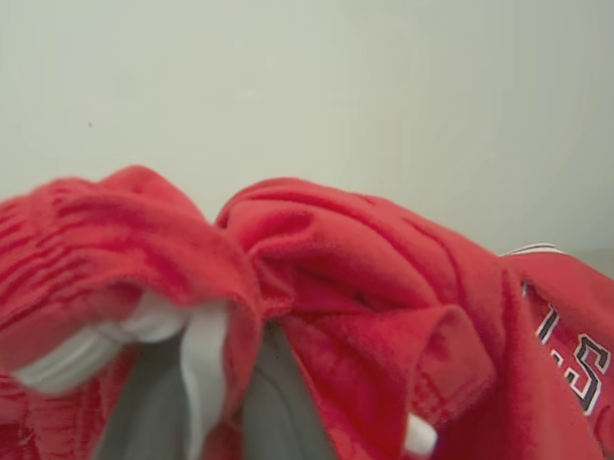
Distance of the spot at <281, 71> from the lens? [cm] 63.0 cm.
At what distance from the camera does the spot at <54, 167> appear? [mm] 576 mm from the camera.
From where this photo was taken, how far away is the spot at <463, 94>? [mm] Around 714 mm.
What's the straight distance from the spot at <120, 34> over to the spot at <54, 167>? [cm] Estimated: 18.2 cm.
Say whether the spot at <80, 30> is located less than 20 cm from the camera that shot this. No
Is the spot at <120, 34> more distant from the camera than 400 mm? Yes
